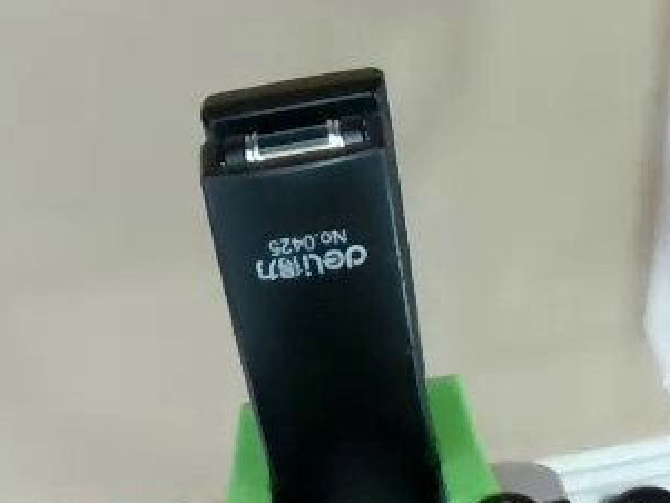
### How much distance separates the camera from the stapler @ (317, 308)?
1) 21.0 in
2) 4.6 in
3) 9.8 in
2)

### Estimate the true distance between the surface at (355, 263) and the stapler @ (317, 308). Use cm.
0.9 cm.

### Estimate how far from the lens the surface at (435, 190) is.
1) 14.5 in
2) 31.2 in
1)

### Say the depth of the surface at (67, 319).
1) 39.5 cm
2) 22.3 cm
1)

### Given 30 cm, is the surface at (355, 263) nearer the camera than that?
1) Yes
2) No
1)

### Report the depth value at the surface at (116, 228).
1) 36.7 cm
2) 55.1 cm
1)

